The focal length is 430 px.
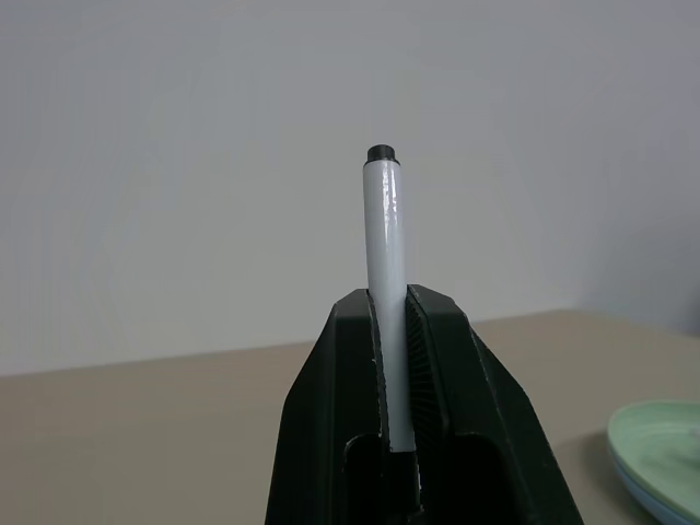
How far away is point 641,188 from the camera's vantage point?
0.849m

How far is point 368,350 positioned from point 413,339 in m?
0.014

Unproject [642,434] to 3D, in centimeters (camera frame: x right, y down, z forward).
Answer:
(22.9, 13.1, 33.3)

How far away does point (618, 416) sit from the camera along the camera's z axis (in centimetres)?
34.0

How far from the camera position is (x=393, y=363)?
0.274 feet

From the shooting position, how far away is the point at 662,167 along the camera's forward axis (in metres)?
0.852

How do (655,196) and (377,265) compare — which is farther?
(655,196)

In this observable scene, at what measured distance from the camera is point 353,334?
7.2 cm

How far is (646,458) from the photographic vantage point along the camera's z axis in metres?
0.308

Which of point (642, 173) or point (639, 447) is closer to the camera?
point (639, 447)

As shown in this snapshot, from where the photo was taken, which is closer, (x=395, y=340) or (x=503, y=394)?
(x=503, y=394)

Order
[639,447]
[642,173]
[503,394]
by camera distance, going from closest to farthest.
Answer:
1. [503,394]
2. [639,447]
3. [642,173]

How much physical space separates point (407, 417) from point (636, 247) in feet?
3.352

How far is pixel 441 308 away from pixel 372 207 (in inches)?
1.25

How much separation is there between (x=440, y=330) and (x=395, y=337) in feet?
0.052

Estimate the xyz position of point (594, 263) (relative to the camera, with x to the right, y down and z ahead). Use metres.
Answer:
(0.496, -0.008, 0.866)

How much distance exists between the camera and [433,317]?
0.241ft

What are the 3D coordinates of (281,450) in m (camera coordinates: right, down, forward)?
(-0.009, 0.026, 0.060)

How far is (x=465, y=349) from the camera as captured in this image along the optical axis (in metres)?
0.068

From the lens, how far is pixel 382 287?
0.091 meters

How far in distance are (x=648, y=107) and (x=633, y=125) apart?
4.4cm

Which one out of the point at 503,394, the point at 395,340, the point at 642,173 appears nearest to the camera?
the point at 503,394

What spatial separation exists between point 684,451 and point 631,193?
67.1 centimetres
